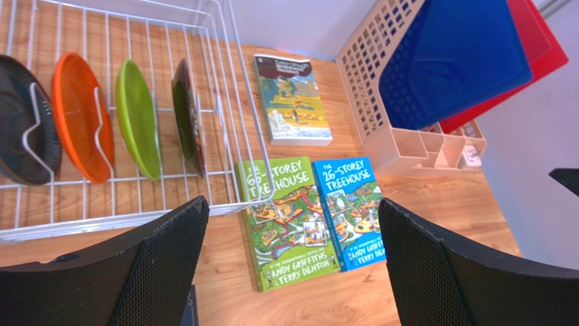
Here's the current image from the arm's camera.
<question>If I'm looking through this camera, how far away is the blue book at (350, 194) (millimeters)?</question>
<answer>541 millimeters</answer>
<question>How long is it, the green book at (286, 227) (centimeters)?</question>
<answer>19.4 centimeters</answer>
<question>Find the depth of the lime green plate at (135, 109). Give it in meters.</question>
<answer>0.331 meters</answer>
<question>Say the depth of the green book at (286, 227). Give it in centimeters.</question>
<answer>45.2 centimeters</answer>
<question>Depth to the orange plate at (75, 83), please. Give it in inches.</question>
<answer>12.6 inches</answer>
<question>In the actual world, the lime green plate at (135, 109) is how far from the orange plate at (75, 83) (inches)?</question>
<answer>2.7 inches</answer>
